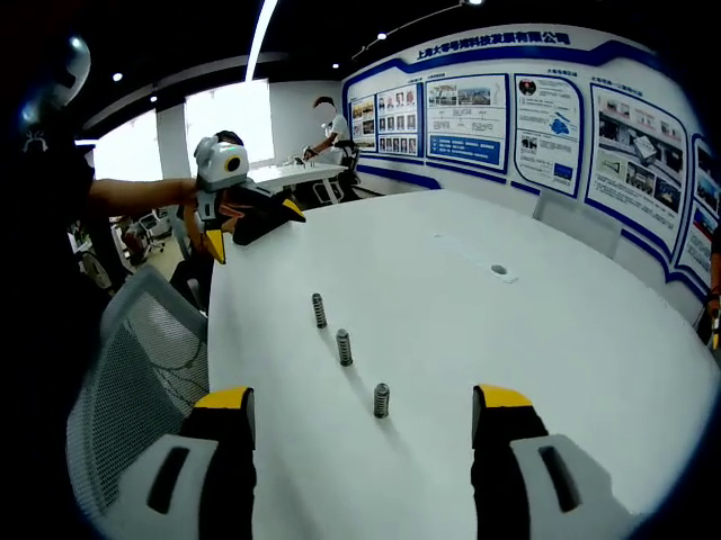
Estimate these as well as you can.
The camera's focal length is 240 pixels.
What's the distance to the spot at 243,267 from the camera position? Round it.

0.54 m.

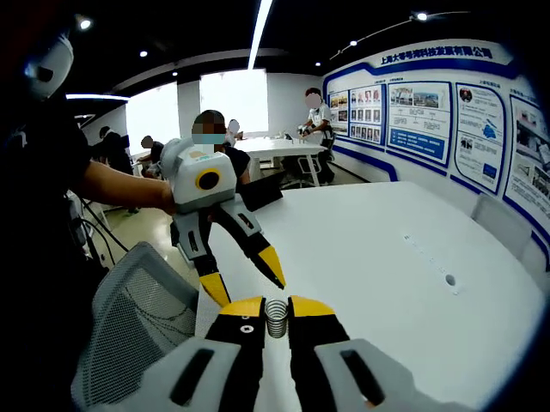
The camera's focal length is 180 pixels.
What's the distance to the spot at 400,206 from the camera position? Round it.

0.66 m.

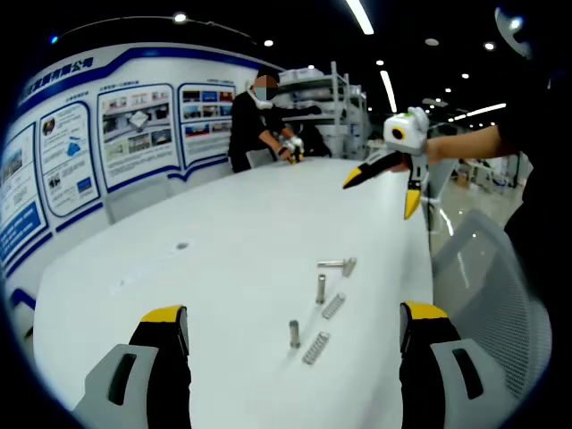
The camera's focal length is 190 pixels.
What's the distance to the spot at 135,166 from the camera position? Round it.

1.44 m.

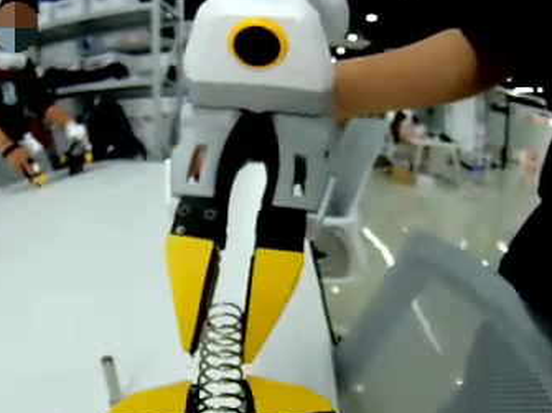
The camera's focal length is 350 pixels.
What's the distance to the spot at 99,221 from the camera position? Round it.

0.76 m.

